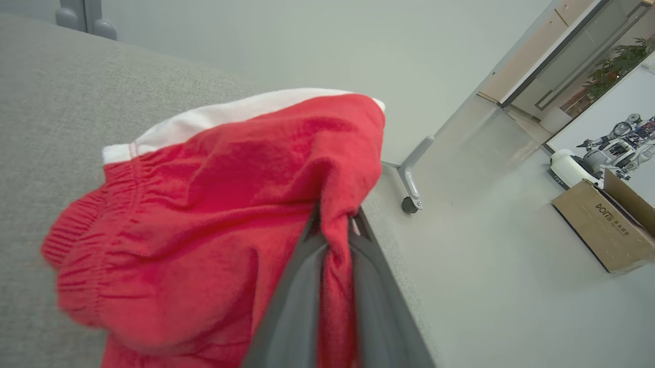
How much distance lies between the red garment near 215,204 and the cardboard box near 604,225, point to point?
91.1 inches
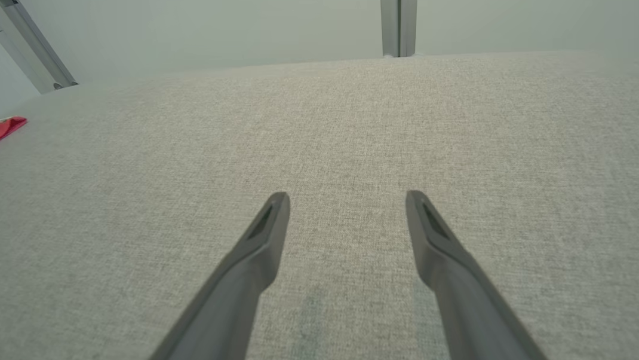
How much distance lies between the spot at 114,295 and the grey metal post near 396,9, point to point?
26.4 inches
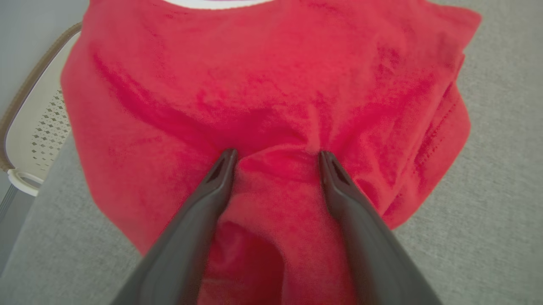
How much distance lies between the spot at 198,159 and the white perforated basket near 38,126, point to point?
16.9 inches
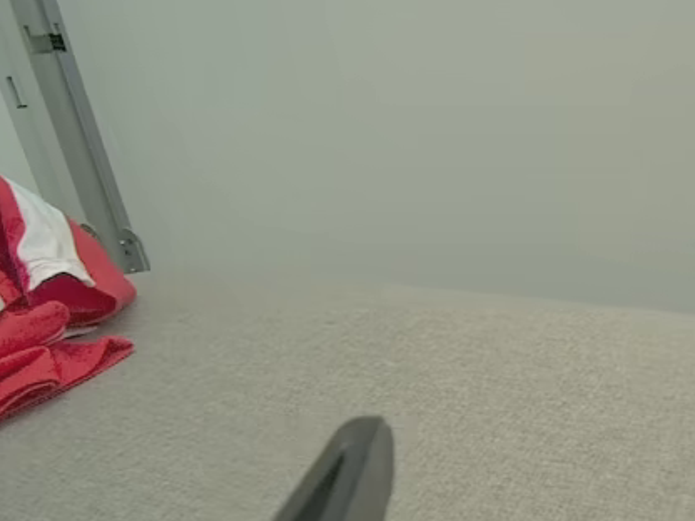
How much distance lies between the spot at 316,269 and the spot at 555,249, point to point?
13.0 inches
